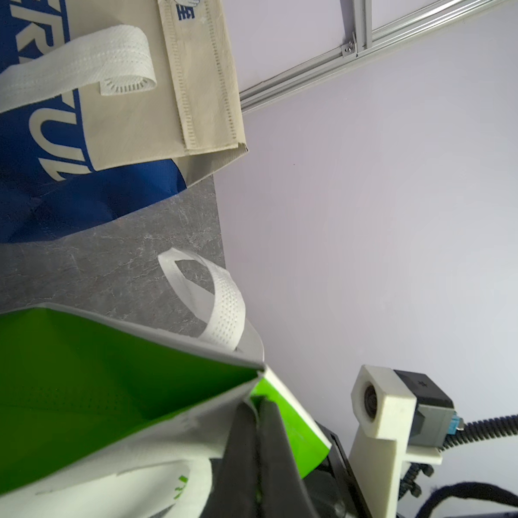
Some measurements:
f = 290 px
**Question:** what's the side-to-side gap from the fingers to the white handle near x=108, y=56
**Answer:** Left: 0.071 m

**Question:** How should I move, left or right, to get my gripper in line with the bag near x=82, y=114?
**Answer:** Left

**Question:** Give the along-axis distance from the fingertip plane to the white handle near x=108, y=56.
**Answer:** 0.111 m

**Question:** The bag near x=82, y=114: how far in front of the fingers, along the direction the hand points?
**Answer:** 0.115 m

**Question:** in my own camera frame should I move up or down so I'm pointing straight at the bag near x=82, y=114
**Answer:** Up

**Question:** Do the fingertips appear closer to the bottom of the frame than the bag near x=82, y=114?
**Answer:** Yes

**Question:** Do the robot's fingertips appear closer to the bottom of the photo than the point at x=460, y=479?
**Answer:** No

